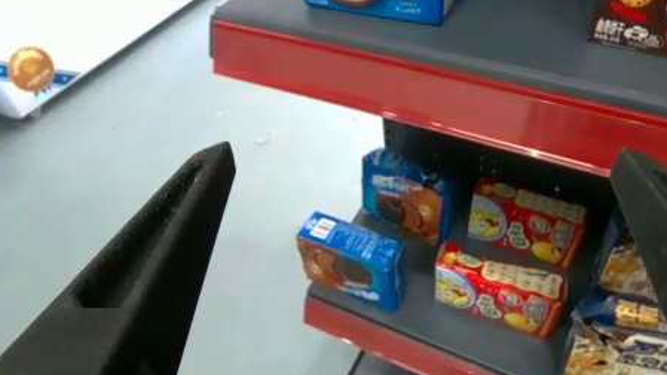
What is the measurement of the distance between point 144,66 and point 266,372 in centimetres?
146.2

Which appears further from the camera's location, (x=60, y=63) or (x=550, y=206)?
(x=60, y=63)

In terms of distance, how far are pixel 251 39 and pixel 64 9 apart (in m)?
1.931

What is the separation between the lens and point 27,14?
1.839 m

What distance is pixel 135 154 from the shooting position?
68.70 inches

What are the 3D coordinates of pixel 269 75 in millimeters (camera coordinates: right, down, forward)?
(-45, -83, 366)

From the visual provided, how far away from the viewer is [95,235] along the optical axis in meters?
1.518

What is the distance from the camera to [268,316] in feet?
4.128

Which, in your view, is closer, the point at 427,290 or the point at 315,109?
the point at 427,290

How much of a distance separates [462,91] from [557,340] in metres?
0.401

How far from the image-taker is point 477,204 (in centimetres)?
63.4

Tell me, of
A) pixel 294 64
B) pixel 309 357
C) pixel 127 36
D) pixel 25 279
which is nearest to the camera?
pixel 294 64

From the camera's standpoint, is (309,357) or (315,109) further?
(315,109)

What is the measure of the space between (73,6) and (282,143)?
1.029 metres

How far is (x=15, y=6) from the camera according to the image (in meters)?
1.801

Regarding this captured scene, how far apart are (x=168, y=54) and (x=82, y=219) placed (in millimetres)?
874

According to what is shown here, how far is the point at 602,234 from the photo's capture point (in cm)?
61.1

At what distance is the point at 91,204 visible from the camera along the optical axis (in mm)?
1608

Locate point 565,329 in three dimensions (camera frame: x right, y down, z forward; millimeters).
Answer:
(283, 173, 559)

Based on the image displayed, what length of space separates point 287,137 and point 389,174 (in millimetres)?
1069

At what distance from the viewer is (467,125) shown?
303mm

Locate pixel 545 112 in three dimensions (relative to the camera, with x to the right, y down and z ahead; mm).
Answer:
(126, -44, 275)

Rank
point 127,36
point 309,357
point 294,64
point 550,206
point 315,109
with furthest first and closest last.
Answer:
point 127,36
point 315,109
point 309,357
point 550,206
point 294,64
